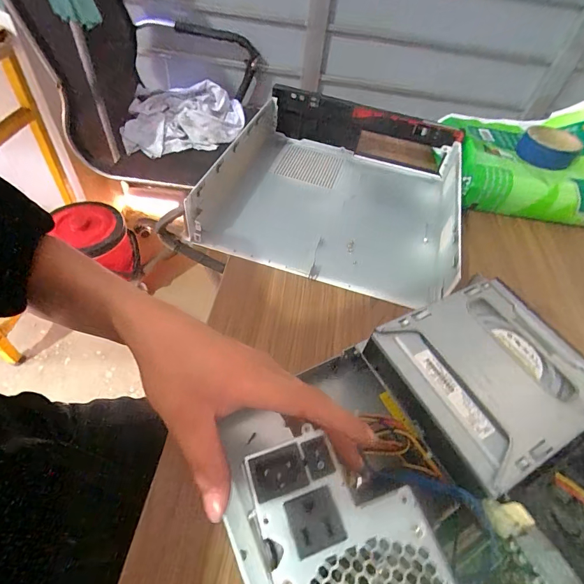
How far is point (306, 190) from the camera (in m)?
0.505
